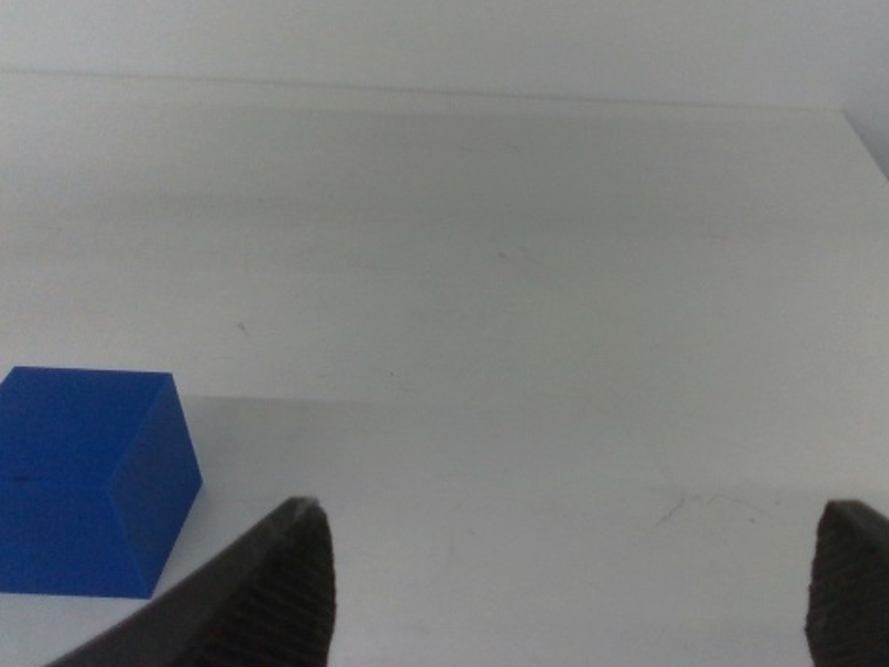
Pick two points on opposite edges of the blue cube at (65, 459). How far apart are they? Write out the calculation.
Actual size ≈ 7.0 cm
Opposite edges: (60, 593), (70, 368)
Size in the image = √((70 − 60)² + (593 − 368)²) = 225 px
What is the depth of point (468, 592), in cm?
27.5
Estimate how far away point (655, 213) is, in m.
0.489
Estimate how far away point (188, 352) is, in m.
0.369
